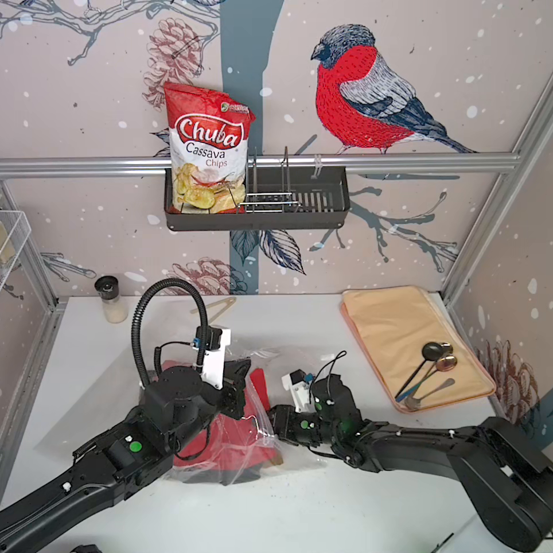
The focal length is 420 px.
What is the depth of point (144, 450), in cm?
53.3
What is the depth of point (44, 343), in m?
1.17
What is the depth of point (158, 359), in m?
0.63
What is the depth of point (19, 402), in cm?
107.6
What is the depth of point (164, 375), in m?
0.54
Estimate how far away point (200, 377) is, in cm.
54.6
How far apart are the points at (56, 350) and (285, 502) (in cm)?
71.0
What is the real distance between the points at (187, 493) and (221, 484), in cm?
8.3
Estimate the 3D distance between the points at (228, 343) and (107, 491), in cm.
25.8
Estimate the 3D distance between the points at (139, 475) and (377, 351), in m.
0.78
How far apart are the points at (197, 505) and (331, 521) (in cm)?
27.1
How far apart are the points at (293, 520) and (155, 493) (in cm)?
29.1
